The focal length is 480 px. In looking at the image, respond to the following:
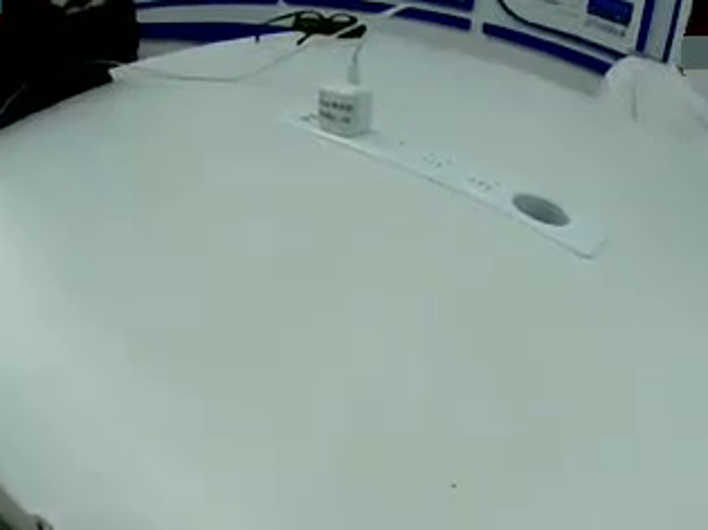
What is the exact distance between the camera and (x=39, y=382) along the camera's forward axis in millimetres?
155

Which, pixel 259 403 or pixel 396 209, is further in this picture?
pixel 396 209

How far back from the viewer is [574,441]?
15.5 centimetres

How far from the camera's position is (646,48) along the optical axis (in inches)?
56.46

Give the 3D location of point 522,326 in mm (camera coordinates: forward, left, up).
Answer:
(204, -76, -25)

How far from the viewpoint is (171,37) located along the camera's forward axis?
10.754 feet

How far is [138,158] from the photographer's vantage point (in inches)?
13.07

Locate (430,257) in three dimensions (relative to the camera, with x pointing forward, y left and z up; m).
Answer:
(0.242, -0.039, 0.005)

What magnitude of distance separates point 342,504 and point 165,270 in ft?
0.469

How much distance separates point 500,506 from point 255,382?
0.096 m

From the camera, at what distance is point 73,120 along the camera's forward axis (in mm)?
437

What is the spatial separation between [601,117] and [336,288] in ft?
1.923

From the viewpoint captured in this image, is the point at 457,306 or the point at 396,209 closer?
the point at 457,306

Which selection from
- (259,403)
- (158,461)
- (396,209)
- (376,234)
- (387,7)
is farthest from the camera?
(387,7)

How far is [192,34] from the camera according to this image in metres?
3.124

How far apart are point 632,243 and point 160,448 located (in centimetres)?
31.1

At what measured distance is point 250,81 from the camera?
0.523 metres

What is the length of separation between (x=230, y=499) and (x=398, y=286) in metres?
0.125

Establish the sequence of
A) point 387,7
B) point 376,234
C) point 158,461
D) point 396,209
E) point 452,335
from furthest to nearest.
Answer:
point 387,7 > point 396,209 > point 376,234 > point 452,335 > point 158,461

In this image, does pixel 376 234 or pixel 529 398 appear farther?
pixel 376 234

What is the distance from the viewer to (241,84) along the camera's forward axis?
0.511 m

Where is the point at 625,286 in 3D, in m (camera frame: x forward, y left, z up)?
(0.246, -0.159, -0.004)

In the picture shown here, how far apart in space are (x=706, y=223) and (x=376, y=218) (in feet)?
1.118
